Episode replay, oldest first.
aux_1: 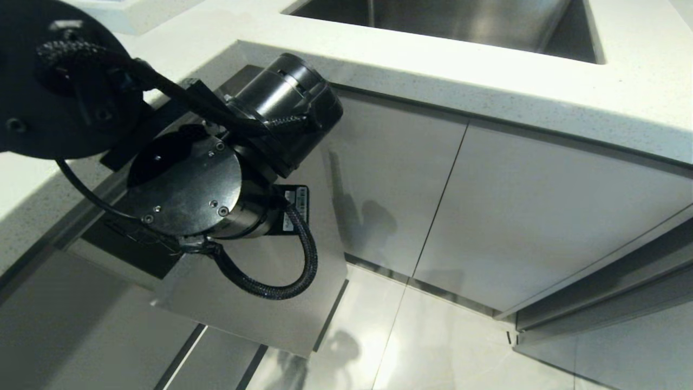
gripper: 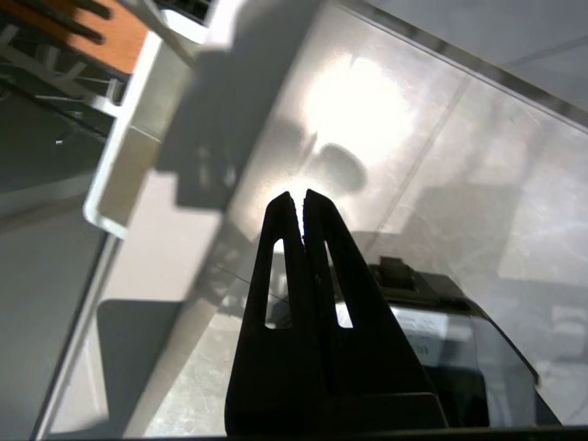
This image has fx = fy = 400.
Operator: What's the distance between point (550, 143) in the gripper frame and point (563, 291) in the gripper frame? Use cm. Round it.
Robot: About 32 cm.
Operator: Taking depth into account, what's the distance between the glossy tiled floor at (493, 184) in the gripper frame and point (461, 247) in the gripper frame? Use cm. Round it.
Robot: About 15 cm.
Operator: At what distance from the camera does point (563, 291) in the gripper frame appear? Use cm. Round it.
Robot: About 87 cm.
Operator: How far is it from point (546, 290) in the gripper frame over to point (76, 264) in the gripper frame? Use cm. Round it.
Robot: About 91 cm.
